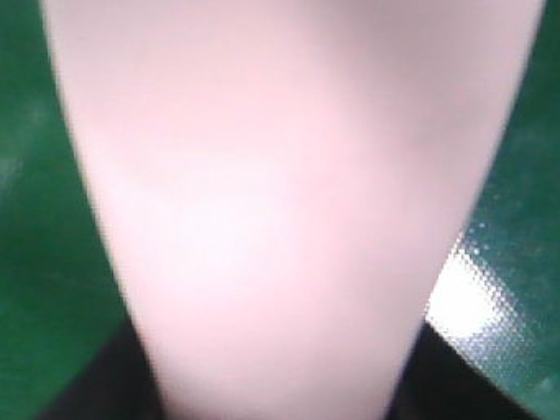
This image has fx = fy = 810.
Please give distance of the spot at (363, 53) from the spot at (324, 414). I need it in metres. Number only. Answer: 0.04
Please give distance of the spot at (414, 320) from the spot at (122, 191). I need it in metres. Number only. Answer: 0.04
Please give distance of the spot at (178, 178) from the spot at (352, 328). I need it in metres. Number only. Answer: 0.03
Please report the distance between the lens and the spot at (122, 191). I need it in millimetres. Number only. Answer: 84
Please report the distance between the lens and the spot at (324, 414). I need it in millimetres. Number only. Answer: 92
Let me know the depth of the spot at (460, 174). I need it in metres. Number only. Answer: 0.09
